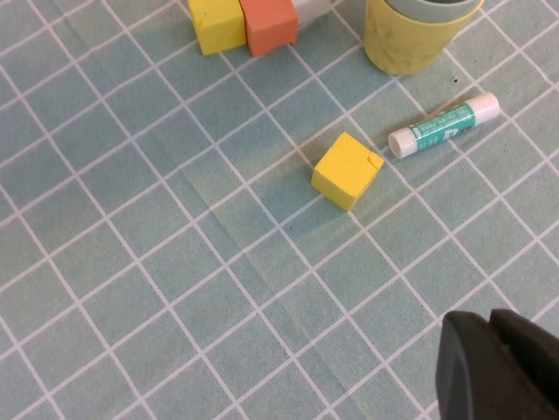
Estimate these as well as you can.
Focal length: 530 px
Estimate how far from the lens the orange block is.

Estimated at 0.383 m.

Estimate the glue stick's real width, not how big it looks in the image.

About 0.019 m across.

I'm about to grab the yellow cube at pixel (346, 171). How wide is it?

Best guess: 0.035 m.

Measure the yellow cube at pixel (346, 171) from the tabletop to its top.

It's 0.035 m tall.

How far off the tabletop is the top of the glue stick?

It reaches 0.018 m.

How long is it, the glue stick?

0.085 m.

